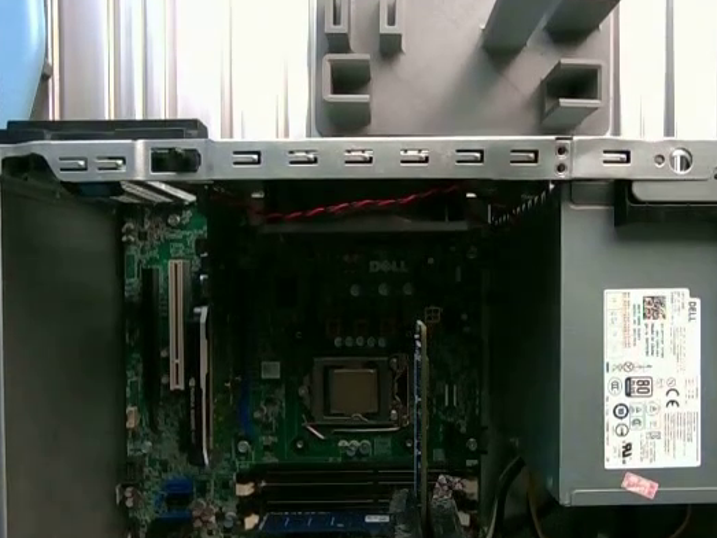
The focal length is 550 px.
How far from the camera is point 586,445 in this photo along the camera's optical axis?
22.4 centimetres

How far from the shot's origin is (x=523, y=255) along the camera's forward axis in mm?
291

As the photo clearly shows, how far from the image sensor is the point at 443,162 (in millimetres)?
217

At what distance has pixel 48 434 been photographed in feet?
0.966

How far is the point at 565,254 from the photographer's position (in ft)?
0.746

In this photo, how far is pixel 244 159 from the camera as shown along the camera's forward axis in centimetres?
21.9

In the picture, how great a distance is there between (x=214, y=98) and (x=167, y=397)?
0.688ft

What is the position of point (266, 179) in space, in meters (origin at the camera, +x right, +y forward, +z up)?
(-0.036, 0.219, 0.035)

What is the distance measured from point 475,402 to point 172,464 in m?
0.212

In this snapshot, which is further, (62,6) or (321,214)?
(62,6)

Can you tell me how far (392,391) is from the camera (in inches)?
14.32

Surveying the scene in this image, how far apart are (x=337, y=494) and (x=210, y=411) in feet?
0.381

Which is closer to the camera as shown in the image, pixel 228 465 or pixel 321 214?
pixel 321 214

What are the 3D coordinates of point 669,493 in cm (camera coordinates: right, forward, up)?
(13.5, 22.2, -9.7)

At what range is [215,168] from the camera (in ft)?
0.720

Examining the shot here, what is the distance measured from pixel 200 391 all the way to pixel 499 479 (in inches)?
8.10

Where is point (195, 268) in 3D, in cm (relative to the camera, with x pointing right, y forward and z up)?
(-10.8, 36.6, 0.0)

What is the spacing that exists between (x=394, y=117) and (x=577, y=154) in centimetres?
18.9

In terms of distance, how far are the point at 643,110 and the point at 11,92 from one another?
425mm

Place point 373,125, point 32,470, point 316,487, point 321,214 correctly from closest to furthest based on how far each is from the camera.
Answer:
point 321,214, point 32,470, point 316,487, point 373,125

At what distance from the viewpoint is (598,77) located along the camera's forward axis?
344 millimetres

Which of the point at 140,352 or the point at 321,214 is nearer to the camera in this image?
the point at 321,214

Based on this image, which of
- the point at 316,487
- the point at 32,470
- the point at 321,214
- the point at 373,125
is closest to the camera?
the point at 321,214
